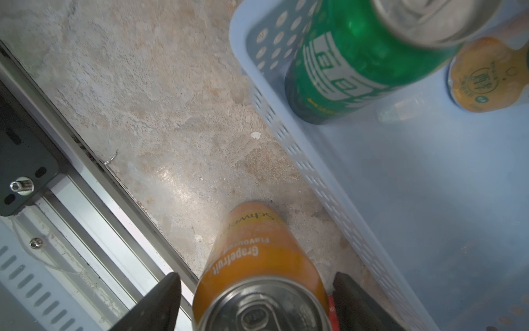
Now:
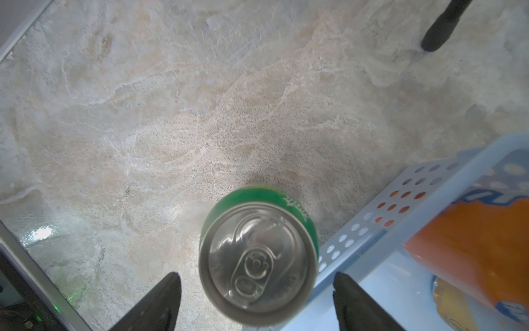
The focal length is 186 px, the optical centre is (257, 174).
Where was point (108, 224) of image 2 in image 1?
out of view
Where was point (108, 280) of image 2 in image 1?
[82, 43]
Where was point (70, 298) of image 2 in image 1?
[27, 63]
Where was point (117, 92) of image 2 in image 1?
out of view
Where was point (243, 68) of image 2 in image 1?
out of view
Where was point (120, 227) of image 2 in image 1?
out of view
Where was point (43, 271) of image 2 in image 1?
out of view
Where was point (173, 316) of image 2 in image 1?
on the gripper
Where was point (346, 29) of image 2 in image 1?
out of view
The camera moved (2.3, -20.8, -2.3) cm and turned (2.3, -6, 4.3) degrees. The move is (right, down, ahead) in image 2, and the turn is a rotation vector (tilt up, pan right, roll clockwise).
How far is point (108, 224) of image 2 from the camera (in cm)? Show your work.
Same point in image 1: out of view, so can't triangulate
Depth by eye: about 21.2 cm
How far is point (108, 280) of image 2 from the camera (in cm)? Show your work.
Same point in image 1: (82, 43)
Lens distortion: small, but non-square pixels can throw off triangulation
Depth by eye: about 21.4 cm
